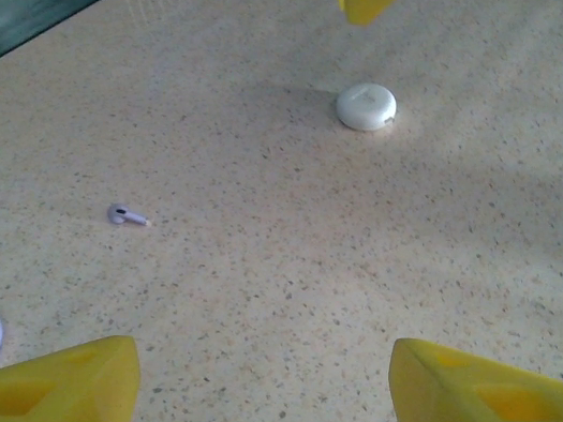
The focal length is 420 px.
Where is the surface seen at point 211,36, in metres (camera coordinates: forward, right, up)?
(0.473, -0.080, 0.200)

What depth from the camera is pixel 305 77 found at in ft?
1.35

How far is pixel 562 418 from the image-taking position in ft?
0.21

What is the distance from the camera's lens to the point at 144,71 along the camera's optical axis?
442mm

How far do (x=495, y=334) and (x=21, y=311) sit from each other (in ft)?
1.00

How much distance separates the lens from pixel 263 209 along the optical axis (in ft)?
1.04

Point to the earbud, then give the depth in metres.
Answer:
(127, 215), 0.310 metres

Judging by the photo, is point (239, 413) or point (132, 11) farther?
point (132, 11)

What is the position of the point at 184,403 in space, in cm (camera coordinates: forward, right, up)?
(23.7, -5.5, -11.0)

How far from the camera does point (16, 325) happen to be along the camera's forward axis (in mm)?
272

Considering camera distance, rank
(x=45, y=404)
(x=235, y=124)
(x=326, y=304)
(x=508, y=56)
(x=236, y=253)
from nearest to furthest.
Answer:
(x=45, y=404) < (x=326, y=304) < (x=236, y=253) < (x=235, y=124) < (x=508, y=56)

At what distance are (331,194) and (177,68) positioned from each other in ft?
0.78

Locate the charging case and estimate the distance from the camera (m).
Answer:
(366, 106), 0.351 m

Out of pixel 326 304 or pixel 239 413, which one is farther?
pixel 326 304

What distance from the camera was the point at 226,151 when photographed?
1.175 ft

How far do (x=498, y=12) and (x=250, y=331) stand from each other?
43.0cm

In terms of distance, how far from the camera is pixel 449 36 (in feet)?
1.43

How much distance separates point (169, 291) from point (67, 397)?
8.73 inches

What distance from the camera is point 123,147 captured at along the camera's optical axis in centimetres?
37.1
